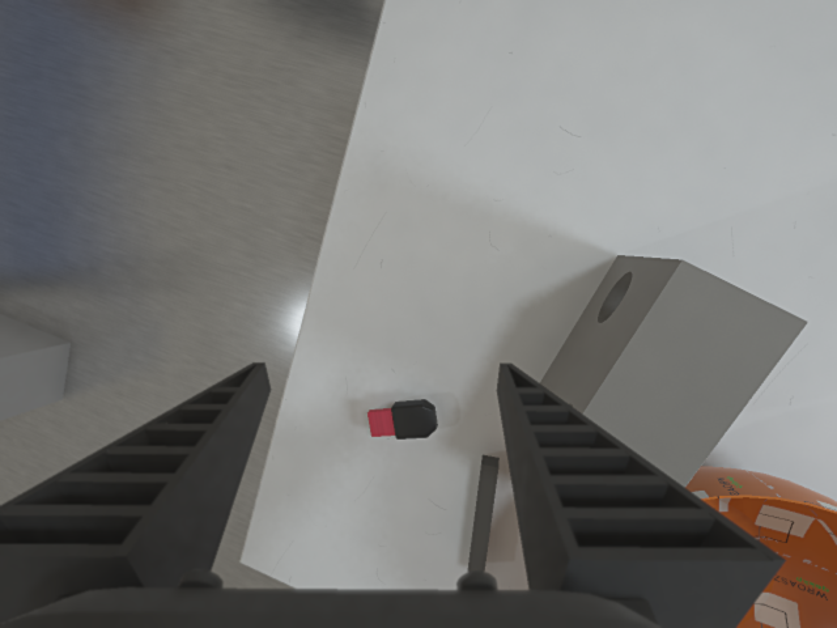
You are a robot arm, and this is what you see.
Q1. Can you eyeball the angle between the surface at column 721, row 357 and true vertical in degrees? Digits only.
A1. 90

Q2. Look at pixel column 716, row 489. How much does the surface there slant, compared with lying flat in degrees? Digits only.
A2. 90

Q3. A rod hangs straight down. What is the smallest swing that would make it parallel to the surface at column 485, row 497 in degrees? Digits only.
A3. 90

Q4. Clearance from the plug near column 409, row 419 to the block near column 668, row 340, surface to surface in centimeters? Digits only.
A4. 6.1

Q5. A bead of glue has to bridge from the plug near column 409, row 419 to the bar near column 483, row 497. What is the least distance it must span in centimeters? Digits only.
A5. 3.5

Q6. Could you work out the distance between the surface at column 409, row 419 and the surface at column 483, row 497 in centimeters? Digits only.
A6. 6.9

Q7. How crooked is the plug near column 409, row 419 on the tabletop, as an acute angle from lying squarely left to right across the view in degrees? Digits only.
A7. 9

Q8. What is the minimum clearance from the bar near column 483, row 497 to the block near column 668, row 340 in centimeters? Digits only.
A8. 4.4

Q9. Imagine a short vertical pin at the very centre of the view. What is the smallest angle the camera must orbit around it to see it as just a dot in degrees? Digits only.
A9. 14

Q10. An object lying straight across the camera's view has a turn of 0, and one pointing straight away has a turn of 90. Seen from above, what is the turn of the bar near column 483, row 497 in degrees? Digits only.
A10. 84

